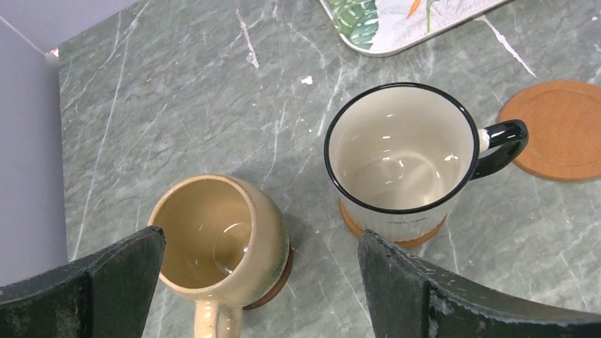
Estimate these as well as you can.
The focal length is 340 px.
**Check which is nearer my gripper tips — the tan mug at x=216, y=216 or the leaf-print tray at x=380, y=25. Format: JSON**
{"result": "tan mug"}

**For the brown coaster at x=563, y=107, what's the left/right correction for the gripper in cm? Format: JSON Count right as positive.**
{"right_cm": 24.4}

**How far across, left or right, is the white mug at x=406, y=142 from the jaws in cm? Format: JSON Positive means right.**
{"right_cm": 10.9}

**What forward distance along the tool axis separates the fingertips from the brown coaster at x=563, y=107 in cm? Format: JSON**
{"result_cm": 15.3}

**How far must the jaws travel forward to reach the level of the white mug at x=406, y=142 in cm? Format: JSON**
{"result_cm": 11.9}

